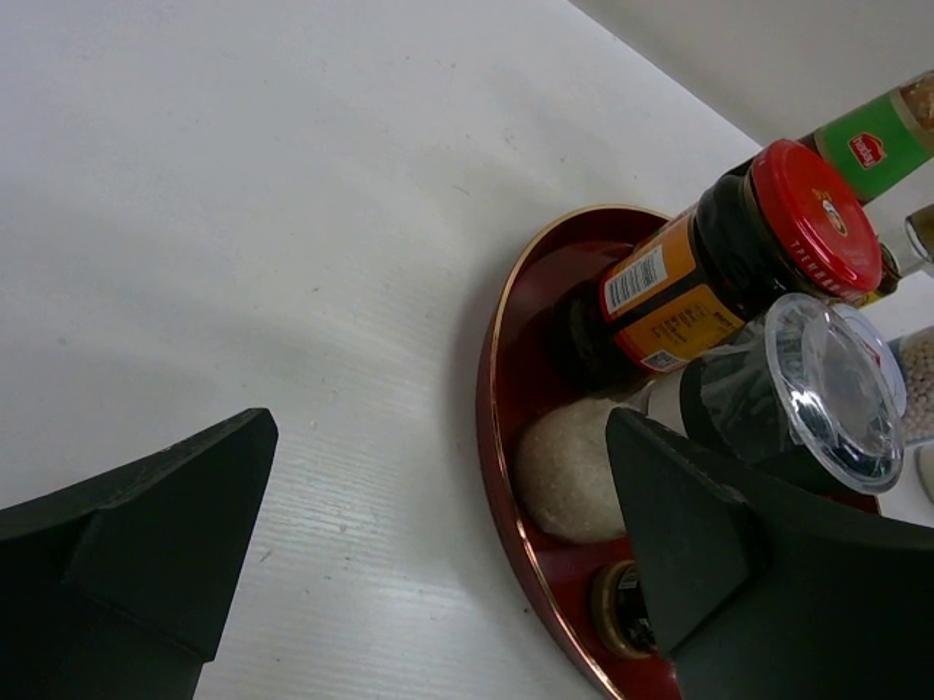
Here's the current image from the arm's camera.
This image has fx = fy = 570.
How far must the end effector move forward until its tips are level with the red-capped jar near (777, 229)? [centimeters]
7.6cm
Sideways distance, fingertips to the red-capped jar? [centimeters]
right 11.6cm
